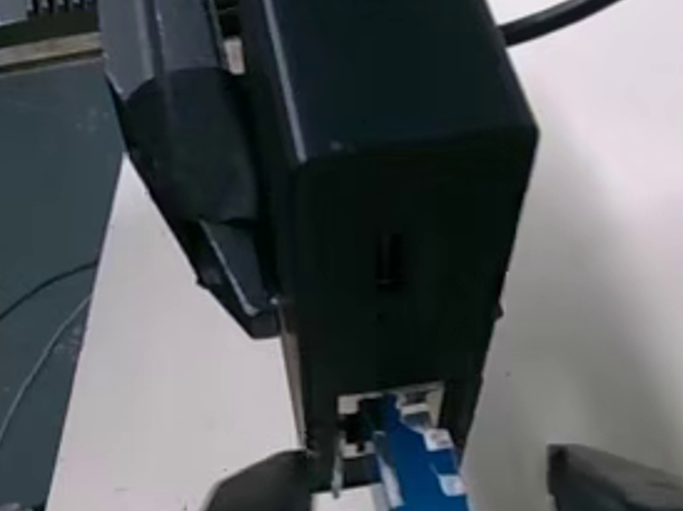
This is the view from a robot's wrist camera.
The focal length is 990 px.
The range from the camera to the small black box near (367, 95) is 3.3 inches.
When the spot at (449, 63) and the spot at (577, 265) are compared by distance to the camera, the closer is the spot at (449, 63).
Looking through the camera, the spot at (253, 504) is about 3.3 inches away.
